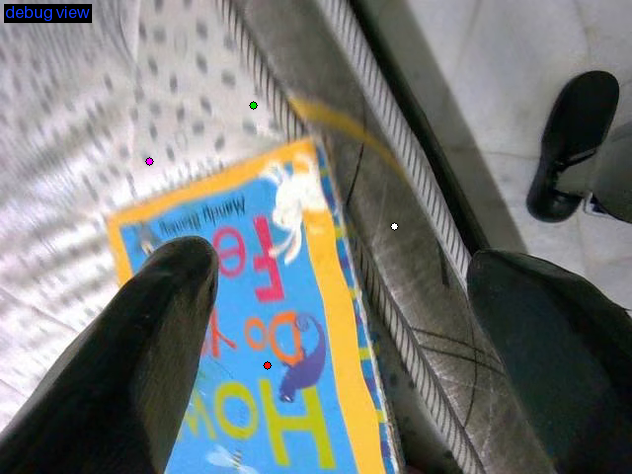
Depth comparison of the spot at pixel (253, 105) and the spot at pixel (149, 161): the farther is the spot at pixel (149, 161).
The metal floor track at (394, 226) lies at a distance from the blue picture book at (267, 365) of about 96 mm.
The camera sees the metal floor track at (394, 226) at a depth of 202 mm.
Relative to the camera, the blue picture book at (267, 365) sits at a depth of 206 mm.
